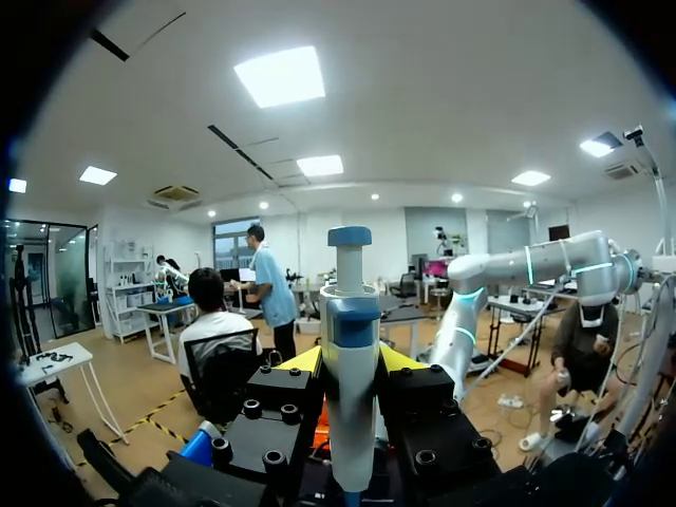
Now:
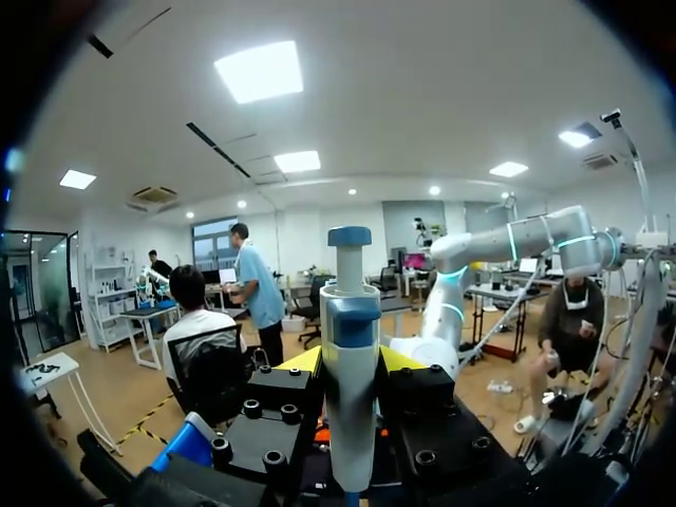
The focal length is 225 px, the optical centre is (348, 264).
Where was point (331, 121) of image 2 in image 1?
[353, 127]
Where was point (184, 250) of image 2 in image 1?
[204, 248]
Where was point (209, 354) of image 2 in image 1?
[225, 355]
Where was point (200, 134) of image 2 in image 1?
[221, 136]
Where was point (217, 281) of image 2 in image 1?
[236, 279]
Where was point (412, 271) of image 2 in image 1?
[432, 279]
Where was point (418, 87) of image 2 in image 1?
[441, 94]
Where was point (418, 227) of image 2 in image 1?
[439, 236]
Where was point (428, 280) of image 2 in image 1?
[447, 289]
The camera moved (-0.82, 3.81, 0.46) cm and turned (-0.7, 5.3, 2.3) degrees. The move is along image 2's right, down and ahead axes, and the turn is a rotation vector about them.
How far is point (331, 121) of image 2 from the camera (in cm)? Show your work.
In image 1: (353, 127)
Lens distortion: too large to triangulate
Depth by eye: about 204.2 cm
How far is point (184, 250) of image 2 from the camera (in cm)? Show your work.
In image 1: (204, 248)
Lens distortion: too large to triangulate
Depth by eye: about 501.0 cm
